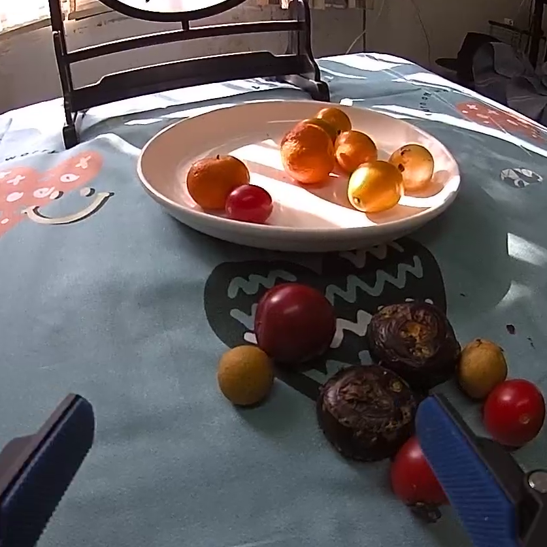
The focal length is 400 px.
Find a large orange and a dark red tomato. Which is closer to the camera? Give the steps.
Large orange: at (212, 178), depth ≈ 26.6 cm
Dark red tomato: at (295, 323), depth ≈ 17.5 cm
Depths: 17.5 < 26.6
Closer to the camera: dark red tomato
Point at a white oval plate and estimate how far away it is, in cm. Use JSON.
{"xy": [317, 210], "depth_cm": 28.2}
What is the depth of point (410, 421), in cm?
14.5
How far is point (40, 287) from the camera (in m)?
0.235
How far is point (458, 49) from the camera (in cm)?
119.2
